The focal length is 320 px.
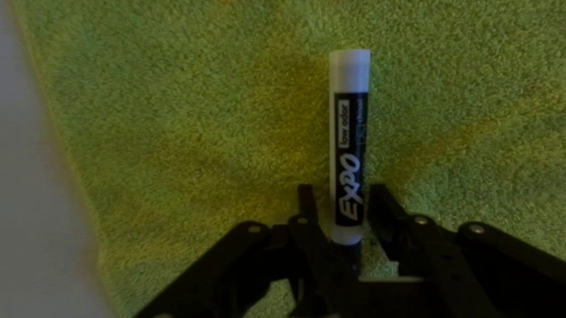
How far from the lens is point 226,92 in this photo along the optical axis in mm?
169

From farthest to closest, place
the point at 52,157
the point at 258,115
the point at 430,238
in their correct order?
the point at 52,157
the point at 258,115
the point at 430,238

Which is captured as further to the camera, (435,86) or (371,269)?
(371,269)

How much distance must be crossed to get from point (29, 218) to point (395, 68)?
23.3 centimetres

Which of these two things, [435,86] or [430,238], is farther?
[435,86]

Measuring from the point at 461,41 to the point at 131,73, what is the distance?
16.5 cm

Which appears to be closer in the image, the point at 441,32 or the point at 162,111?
the point at 441,32

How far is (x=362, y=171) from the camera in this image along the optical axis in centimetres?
15.6

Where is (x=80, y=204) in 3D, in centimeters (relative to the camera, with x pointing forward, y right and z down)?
(19.8, -12.5, 2.7)

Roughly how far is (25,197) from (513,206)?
0.279 m

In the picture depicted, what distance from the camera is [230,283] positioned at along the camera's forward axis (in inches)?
3.78

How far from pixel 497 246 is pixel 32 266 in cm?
26.2

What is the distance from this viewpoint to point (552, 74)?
5.80 inches

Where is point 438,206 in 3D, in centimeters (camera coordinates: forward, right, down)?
(16.8, 8.0, 2.4)

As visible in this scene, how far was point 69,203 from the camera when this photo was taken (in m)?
0.199

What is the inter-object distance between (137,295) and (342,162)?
0.520 feet

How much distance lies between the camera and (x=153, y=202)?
190 millimetres

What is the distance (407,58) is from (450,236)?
8.3 centimetres

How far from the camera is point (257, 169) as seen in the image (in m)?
0.176

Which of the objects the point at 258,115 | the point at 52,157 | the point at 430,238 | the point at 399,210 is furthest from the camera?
the point at 52,157

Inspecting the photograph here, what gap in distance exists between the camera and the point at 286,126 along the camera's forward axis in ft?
0.554

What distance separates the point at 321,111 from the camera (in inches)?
6.47

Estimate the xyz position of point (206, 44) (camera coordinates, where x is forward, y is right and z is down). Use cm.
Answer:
(16.4, -3.9, -5.9)
